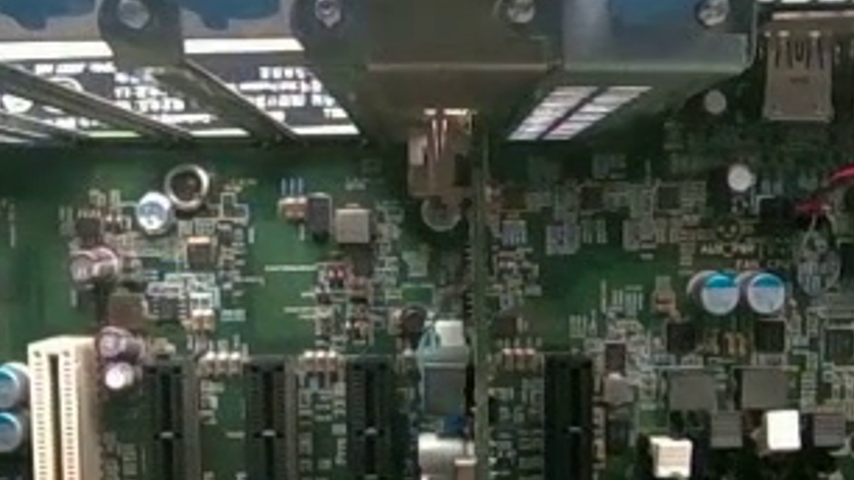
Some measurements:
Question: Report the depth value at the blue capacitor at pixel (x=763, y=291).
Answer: 22.1 cm

